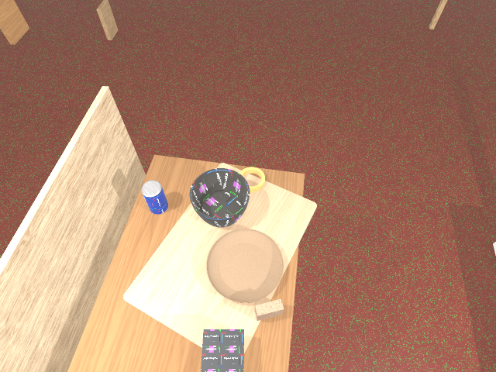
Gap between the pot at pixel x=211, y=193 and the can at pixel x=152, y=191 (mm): 92
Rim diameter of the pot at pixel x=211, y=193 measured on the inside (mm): 188
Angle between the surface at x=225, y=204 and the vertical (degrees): 90
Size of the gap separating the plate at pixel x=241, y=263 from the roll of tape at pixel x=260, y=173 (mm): 162
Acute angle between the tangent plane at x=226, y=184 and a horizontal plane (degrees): 74
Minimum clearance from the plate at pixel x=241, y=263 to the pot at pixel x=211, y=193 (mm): 23
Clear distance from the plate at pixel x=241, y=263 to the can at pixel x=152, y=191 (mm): 224
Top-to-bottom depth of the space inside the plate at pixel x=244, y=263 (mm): 25
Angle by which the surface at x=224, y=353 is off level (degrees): 0
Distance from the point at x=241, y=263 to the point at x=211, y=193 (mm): 285
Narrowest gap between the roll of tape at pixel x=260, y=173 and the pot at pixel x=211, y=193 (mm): 26
